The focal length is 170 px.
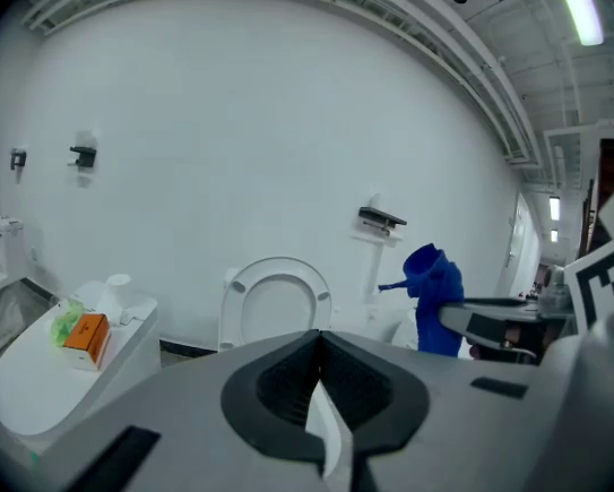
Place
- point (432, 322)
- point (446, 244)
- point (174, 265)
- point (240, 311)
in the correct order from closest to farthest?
point (432, 322) → point (240, 311) → point (174, 265) → point (446, 244)

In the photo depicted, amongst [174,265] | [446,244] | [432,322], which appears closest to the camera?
[432,322]

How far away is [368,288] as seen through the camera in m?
1.016

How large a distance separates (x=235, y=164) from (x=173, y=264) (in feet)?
1.897

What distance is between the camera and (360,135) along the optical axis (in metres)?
0.826

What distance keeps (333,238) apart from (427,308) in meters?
0.754

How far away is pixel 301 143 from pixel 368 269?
0.798m

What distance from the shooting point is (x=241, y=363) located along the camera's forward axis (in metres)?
0.067

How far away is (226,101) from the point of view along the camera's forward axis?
2.135 ft

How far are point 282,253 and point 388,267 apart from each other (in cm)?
66.5

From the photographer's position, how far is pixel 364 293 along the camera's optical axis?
1.016 metres

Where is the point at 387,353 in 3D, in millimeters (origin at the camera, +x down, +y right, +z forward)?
(56, 41, 74)

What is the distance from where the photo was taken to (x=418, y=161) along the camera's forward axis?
936 millimetres

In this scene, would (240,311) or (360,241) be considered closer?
(240,311)

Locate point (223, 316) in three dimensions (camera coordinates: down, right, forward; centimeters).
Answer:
(20.6, -24.8, 45.8)

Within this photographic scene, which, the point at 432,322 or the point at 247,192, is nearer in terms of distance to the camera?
the point at 432,322

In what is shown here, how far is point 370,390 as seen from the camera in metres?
0.059

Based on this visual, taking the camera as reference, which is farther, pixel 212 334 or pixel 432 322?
pixel 212 334

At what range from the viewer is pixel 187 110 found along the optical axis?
2.015 ft

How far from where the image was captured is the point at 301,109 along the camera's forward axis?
0.736 meters

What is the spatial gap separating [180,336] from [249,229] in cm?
75.9

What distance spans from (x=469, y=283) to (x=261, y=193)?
208.2cm

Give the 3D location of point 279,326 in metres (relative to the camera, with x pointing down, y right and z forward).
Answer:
(0.261, -0.090, 0.522)
